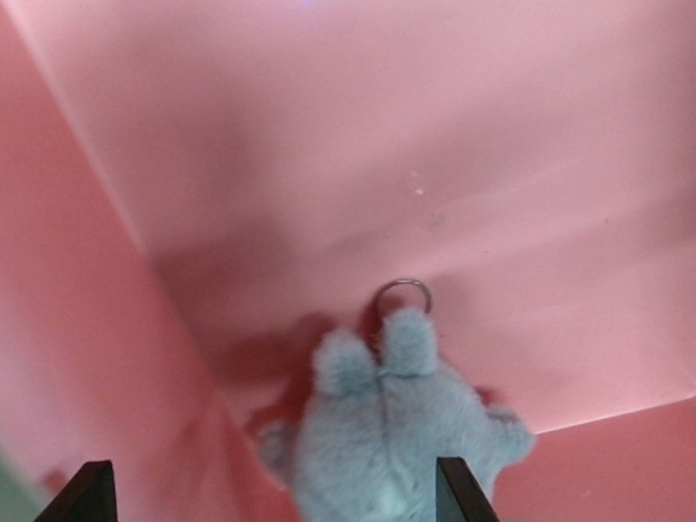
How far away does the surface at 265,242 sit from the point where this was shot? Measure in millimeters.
213mm or so.
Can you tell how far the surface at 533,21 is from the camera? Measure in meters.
That's 0.180m.
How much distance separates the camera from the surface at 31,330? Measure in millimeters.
Somewhere near 145mm.
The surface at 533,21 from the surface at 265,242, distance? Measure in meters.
Around 0.120m.
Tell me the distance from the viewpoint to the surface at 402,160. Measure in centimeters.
The depth is 20.0cm.
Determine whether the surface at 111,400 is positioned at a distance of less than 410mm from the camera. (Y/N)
Y
